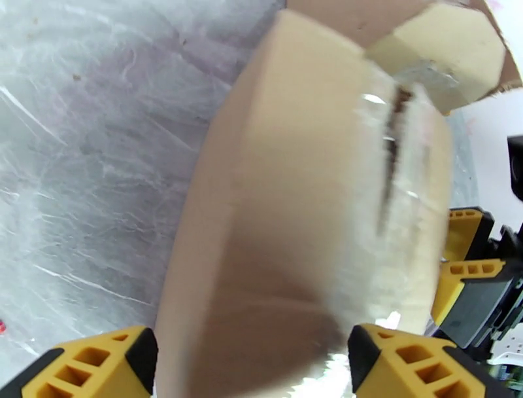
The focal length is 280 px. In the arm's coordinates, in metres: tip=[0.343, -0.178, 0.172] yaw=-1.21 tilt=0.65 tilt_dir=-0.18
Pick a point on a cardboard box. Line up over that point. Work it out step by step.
Cardboard box: pixel (313, 227)
Spot straight below the gripper: (262, 340)
Error right in the image ≈ 0.019 m
Error up in the image ≈ 0.041 m
Image right, in the arm's axes = (cos(yaw), sin(yaw)) = (cos(-1.21), sin(-1.21)) = (0.353, -0.936)
Image up, in the arm's axes = (-sin(yaw), cos(yaw)) = (0.936, 0.353)
Move = error right × image right + error up × image up = 0.019 × (0.353, -0.936) + 0.041 × (0.936, 0.353) = (0.045, -0.003) m
New position = tip + move = (0.343, -0.178) + (0.045, -0.003) = (0.388, -0.181) m
Distance to move = √(0.045² + (-0.003)²) = 0.045 m
Lined up before moving (within 0.02 m)? 0.045 ≥ 0.02, so no
